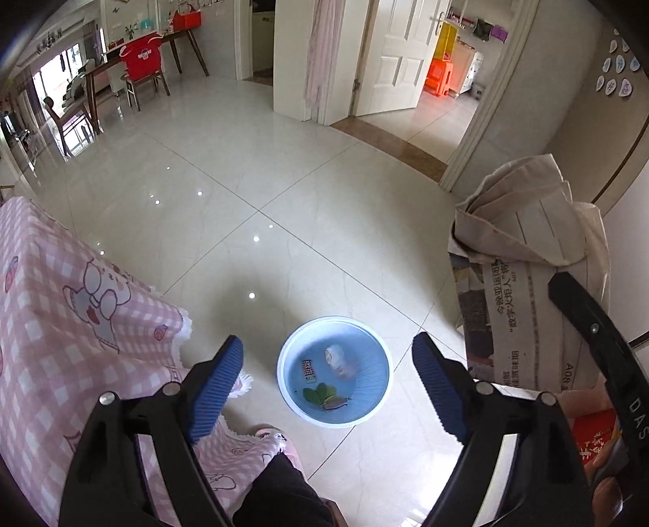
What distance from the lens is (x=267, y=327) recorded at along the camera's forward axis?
75.9 centimetres

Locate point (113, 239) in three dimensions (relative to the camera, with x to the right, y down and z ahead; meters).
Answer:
(-0.992, -0.149, 0.842)

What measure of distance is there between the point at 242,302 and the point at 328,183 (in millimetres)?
670

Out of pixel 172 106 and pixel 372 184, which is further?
pixel 172 106

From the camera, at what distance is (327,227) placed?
0.978 metres

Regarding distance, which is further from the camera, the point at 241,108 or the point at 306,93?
the point at 241,108

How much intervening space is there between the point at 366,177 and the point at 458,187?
1.691ft

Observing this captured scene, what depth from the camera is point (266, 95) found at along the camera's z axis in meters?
1.627

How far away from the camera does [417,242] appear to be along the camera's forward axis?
39.15 inches

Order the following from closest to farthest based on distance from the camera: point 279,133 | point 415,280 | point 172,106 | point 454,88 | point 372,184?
point 415,280 → point 372,184 → point 279,133 → point 172,106 → point 454,88

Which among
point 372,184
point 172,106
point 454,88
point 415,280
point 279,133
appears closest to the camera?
point 415,280

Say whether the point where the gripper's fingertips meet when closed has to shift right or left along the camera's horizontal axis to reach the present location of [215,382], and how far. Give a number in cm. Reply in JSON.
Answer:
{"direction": "left", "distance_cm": 4.1}

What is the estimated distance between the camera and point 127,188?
3.288ft

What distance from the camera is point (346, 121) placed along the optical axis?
146.2 centimetres

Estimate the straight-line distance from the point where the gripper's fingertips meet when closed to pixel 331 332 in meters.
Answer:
0.476

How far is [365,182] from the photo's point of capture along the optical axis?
3.757 ft

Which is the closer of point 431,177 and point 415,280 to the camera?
point 415,280

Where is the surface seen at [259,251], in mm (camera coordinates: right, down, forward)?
(-246, -72, 891)

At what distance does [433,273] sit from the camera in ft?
3.041

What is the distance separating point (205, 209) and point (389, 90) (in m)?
1.550

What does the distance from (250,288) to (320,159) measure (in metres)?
0.780

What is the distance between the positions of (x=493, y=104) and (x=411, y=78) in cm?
109.1

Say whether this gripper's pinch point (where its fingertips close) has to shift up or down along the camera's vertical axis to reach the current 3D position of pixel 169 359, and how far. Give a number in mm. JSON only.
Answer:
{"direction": "down", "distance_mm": 98}

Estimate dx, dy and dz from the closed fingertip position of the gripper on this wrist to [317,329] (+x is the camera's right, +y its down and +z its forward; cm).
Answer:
(-2.0, 9.7, 42.4)

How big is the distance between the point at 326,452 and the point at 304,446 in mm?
67

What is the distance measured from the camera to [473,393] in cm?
6.5

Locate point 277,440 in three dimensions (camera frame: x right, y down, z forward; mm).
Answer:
(-99, 339, 412)
